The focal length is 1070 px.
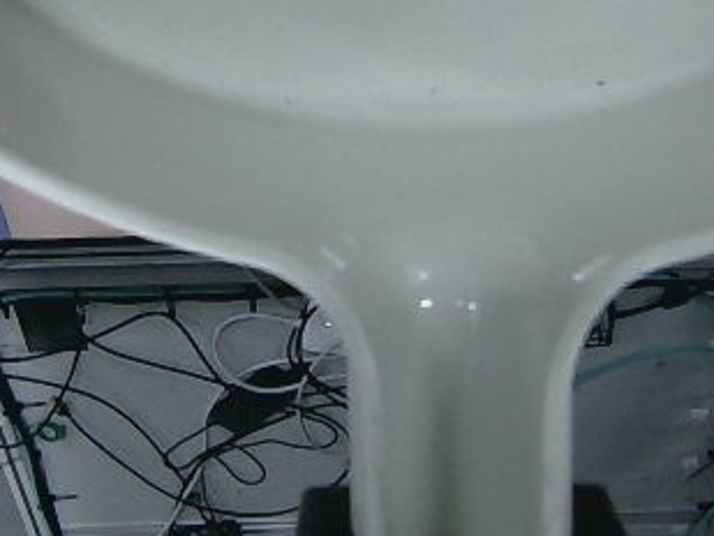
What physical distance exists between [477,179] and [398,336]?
1.60 inches

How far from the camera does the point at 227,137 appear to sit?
0.599 ft

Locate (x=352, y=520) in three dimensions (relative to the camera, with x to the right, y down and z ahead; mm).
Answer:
(-1, 34, 148)

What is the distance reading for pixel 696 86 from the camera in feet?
0.61

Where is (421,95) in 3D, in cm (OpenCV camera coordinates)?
(1.2, -3.2, 19.6)

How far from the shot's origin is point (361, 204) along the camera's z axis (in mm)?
164

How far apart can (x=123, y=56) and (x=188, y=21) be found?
0.01 m

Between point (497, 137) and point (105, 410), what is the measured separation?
1591mm

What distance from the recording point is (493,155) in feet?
0.59

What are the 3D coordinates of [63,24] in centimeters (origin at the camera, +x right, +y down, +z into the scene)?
(-5.2, -4.3, 18.9)

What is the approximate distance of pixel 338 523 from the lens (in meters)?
0.15

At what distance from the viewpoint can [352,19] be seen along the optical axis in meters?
0.20

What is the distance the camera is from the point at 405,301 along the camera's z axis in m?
0.15

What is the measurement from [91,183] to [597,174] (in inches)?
3.06

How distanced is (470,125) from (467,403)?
0.07 m

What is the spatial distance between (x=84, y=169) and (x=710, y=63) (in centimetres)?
10.9

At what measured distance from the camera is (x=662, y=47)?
19.0cm

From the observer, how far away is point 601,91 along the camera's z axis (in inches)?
7.56
